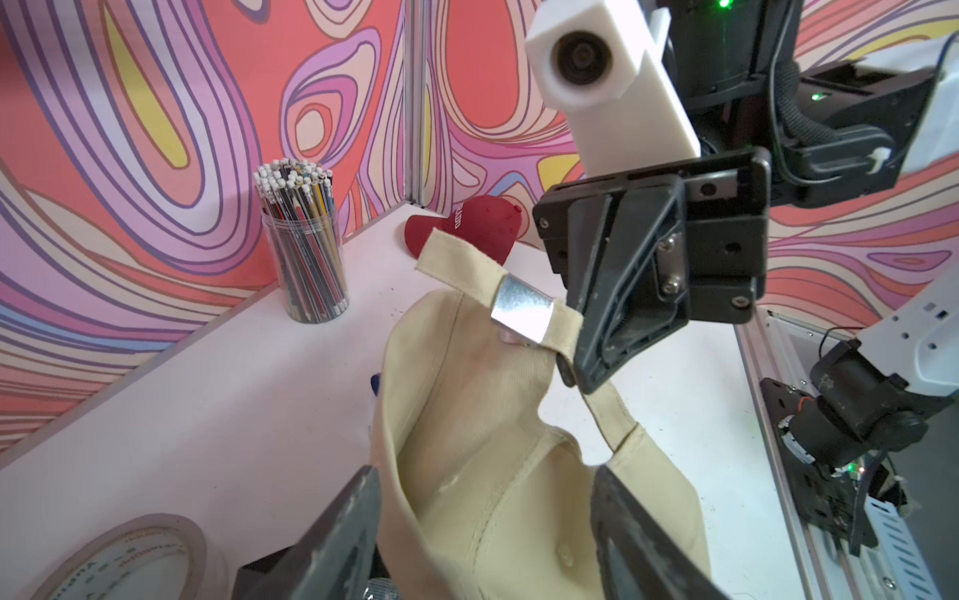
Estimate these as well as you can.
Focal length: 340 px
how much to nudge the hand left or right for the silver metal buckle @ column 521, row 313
Right by 0.014 m
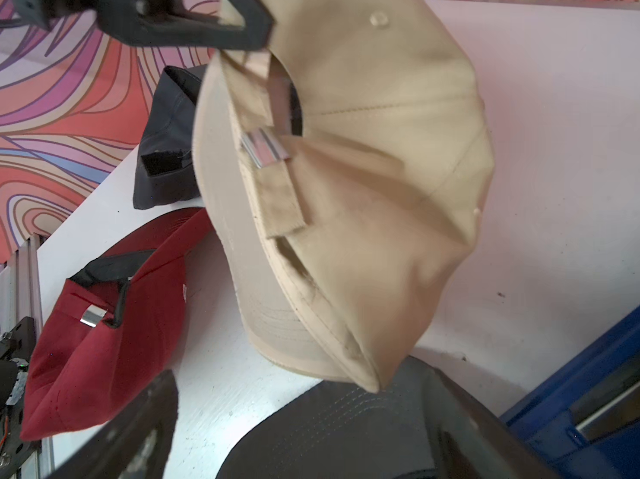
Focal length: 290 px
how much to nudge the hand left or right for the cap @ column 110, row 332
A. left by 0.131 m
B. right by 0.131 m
A. left by 0.131 m
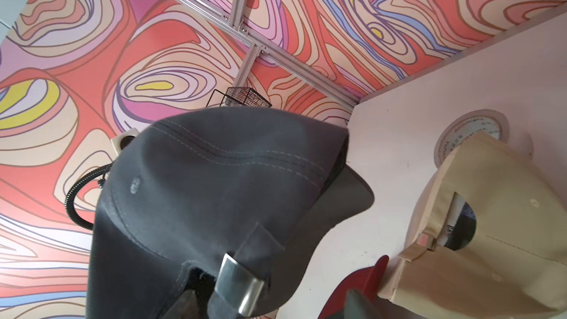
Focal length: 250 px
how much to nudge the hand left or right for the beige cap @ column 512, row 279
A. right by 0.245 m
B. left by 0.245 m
A. right by 0.245 m
